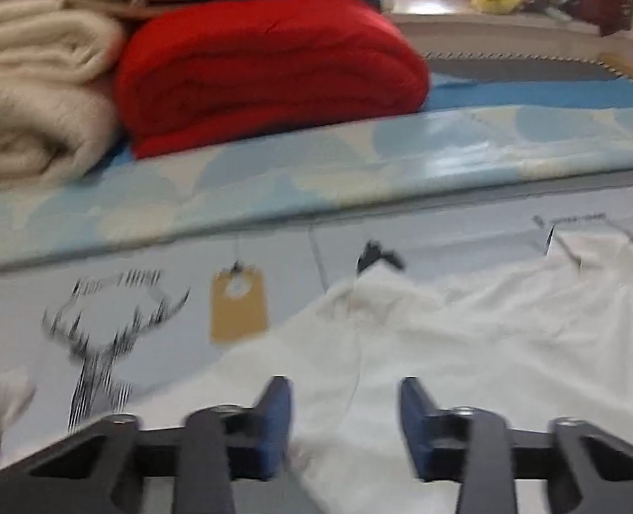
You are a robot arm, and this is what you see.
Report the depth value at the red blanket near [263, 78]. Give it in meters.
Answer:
Approx. 0.798 meters.
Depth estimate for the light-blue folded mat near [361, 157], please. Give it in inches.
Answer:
Approx. 31.0 inches.
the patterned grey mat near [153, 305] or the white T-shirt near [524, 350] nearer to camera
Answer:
The white T-shirt.
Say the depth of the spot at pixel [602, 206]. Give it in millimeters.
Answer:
Approx. 639 millimeters.
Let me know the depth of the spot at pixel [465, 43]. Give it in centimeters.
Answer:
Approx. 131.0 centimeters.
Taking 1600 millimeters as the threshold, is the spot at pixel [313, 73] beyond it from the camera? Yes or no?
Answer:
No.
